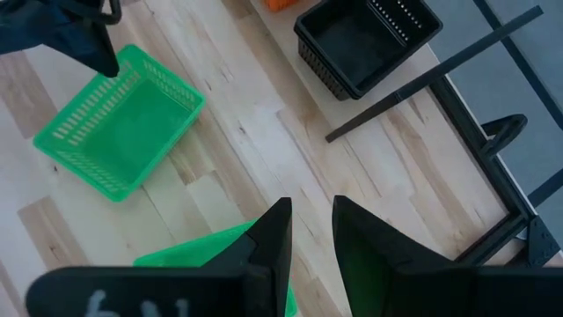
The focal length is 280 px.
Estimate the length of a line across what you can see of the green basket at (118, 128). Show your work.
Actual span ≈ 15.4 cm
Edges: (77, 174), (165, 68)
Apparent span = √((165 − 77)² + (174 − 68)²) = 138 px
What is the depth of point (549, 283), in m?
0.034
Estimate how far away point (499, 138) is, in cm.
43.7
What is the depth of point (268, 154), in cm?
39.8
